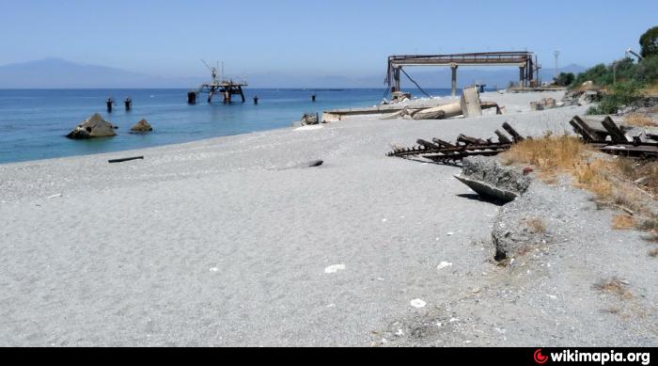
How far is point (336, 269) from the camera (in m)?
7.41
